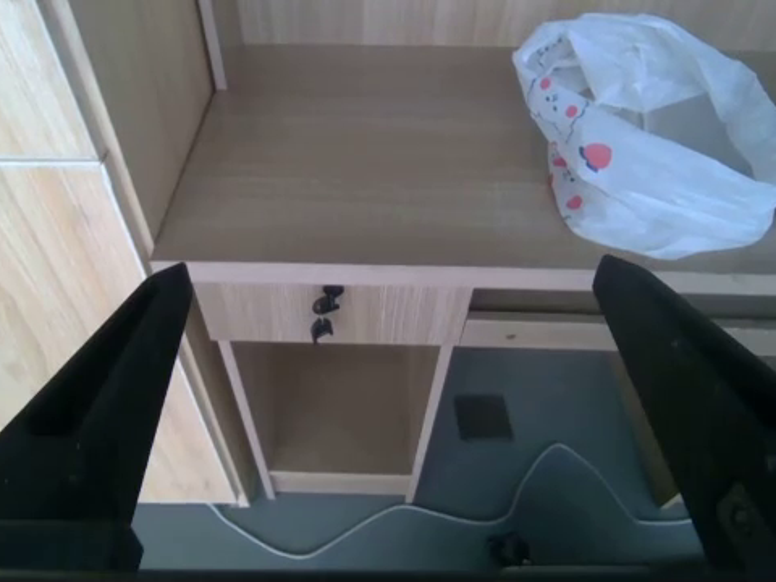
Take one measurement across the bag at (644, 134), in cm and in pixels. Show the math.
Real size ≈ 23.1 cm
Edges: (550, 164), (767, 96)
Size in the image = √((767 − 550)² + (164 − 96)²) = 227 px
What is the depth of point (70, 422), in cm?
8.7
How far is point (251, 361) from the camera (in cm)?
71.6
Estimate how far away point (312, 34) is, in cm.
71.3
